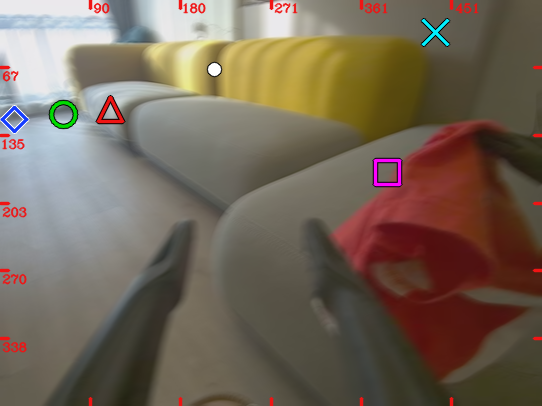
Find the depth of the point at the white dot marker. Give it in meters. 1.83 meters
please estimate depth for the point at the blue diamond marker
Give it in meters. 2.71 meters
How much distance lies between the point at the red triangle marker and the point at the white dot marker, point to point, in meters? 0.74 meters
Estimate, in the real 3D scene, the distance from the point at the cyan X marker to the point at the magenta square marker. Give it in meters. 0.85 meters
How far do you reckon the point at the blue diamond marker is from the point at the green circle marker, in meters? 0.49 meters
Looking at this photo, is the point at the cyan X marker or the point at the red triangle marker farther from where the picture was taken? The point at the red triangle marker
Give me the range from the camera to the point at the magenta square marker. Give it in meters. 0.63 meters
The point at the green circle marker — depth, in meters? 2.86 meters
